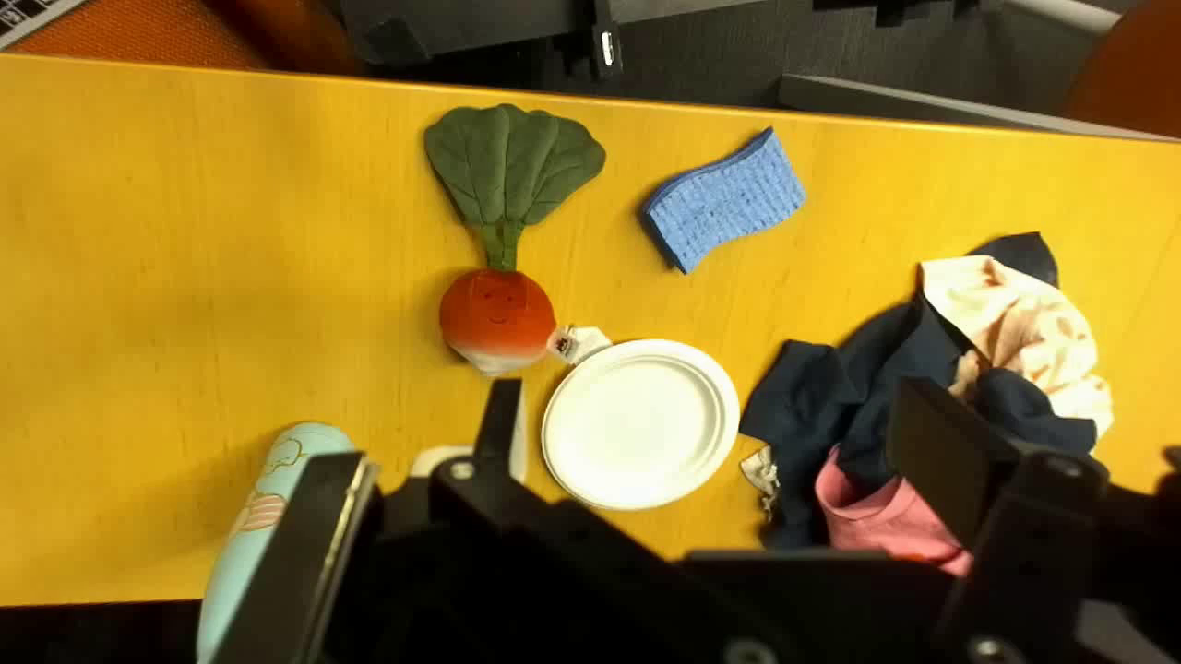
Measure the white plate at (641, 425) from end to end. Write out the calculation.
True size: about 17.7 cm
Edges: (543, 411), (736, 434)
Size in pixels = sqrt((736 - 543)^2 + (434 - 411)^2) = 194 px
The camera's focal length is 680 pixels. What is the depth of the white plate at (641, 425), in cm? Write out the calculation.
Distance = focal length * true size / size in pixels = 680 * 17.7 / 194 = 62.0 cm
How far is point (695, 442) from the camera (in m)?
0.61
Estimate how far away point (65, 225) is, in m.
0.47
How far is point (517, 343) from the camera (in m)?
0.47
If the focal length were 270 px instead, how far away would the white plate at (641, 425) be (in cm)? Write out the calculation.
Distance = focal length * true size / size in pixels = 270 * 17.7 / 194 = 24.6 cm
